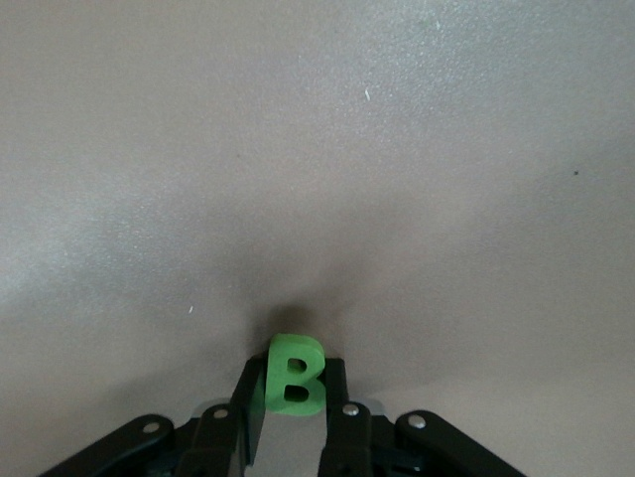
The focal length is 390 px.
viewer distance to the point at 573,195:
14 cm
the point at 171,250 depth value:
15 cm
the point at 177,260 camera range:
15 cm
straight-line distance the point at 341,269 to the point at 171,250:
7 cm
